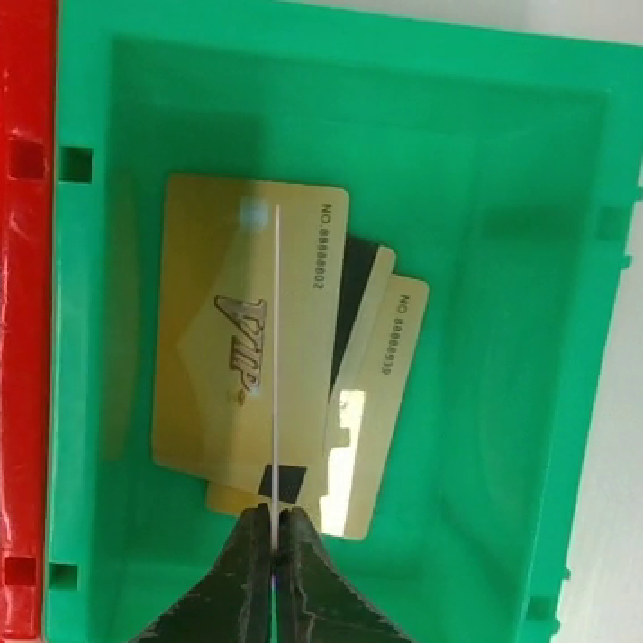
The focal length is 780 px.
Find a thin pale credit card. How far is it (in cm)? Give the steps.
Location: (215, 377)
Edge pixels: (230, 484), (259, 181)
Span in the image = √((259 - 230)² + (484 - 181)²) = 304 px
True span ≈ 9.4 cm
Distance from the camera = focal length · true span / span in the image = 780 · 9.4 / 304 = 24.1 cm
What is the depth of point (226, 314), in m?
0.238
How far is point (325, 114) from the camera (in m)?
0.217
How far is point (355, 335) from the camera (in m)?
0.243
